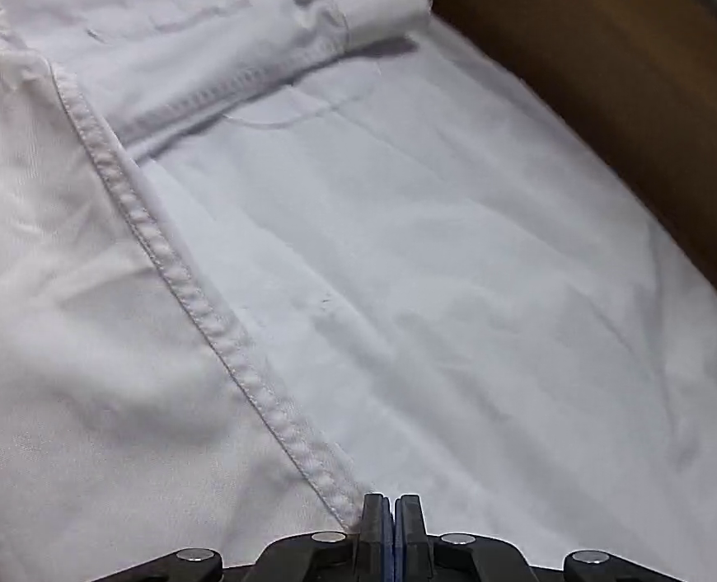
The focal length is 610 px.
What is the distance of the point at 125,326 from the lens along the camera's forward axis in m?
0.17

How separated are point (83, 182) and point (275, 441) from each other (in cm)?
11.0

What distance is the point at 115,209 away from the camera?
0.19 metres

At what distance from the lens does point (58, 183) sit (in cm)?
19.2

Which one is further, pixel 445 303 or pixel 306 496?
pixel 445 303

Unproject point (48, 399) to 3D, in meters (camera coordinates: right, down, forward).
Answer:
(-0.092, 0.029, 0.162)

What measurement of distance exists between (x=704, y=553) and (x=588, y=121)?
0.948 feet

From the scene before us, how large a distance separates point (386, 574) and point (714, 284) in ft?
1.25

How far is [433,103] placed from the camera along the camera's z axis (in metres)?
0.35

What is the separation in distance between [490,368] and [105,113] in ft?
0.68

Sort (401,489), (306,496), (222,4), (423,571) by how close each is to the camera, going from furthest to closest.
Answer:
(222,4), (401,489), (306,496), (423,571)

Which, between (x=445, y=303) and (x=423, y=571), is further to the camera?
(x=445, y=303)

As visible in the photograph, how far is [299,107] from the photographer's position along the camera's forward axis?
315 mm

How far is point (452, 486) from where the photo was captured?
0.761ft

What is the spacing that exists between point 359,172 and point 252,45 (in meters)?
0.09

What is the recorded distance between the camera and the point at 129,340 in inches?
6.75

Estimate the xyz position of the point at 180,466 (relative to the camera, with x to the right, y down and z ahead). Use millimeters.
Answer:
(-50, 47, 158)

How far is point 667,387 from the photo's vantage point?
0.988 feet

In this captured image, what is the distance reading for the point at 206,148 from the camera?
282 mm

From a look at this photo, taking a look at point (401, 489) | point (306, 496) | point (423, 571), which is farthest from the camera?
point (401, 489)

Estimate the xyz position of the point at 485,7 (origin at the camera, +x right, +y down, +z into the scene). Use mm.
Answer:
(85, -206, 398)

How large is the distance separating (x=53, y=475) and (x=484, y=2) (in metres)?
0.39

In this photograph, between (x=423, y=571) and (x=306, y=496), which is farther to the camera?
(x=306, y=496)
